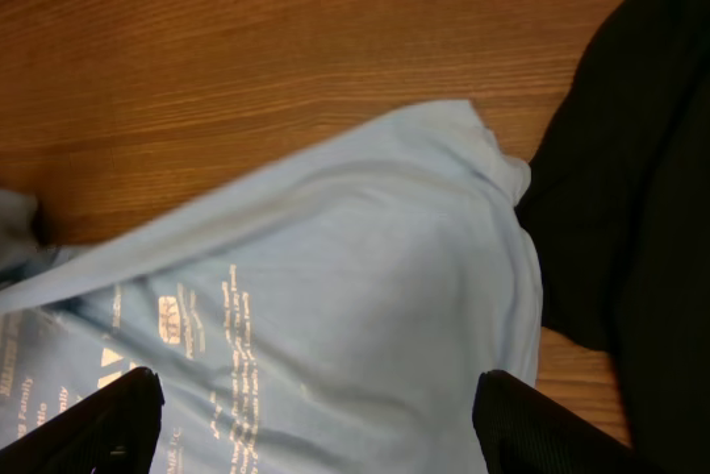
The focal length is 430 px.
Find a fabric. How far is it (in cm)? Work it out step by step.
Position in the image: (318, 298)
Edges: (5, 287), (539, 287)
Size in the image = 539 - 5 = 534 px
Actual size ≈ 45.3 cm
Distance = focal length · actual size / size in the image = 430 · 45.3 / 534 = 36.5 cm
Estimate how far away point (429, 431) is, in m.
0.319
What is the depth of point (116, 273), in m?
0.376
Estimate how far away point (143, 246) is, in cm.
37.2
